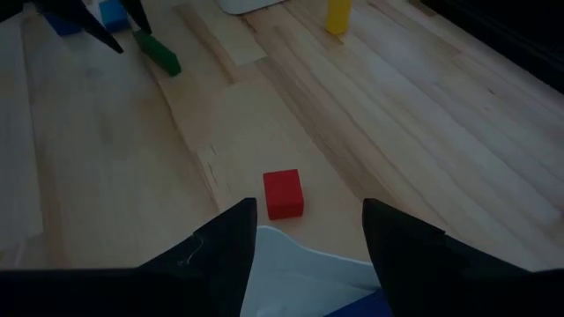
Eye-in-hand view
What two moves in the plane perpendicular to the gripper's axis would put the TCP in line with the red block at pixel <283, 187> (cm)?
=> The alignment correction needed for the red block at pixel <283, 187> in the end effector's frame is 1.2 cm to the left and 4.5 cm down.
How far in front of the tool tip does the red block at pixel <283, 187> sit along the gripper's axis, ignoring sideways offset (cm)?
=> 10.9 cm or so.
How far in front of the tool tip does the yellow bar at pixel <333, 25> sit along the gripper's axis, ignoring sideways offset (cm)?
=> 31.3 cm or so.
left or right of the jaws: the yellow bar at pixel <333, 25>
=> right
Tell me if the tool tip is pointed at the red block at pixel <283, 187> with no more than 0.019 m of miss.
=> no
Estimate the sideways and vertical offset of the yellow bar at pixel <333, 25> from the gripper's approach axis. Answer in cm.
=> You'd move 5.2 cm to the right and 8.9 cm up.
